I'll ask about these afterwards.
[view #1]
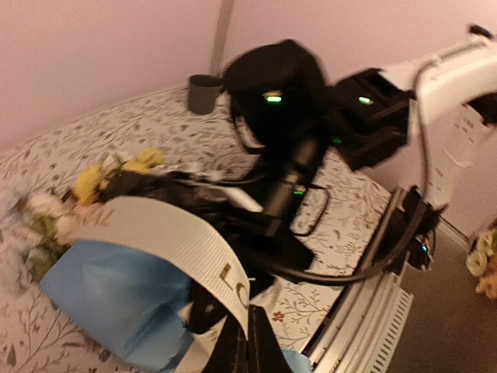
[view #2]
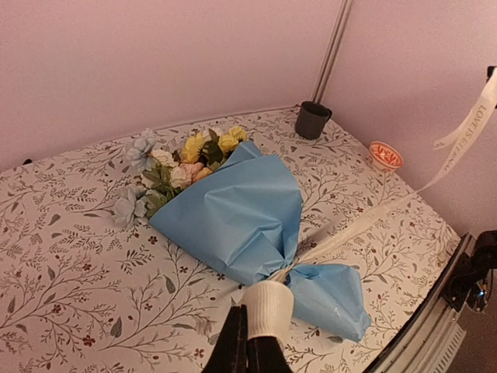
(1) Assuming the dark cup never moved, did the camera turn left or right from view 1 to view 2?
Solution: left
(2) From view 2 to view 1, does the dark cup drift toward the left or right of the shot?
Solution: left
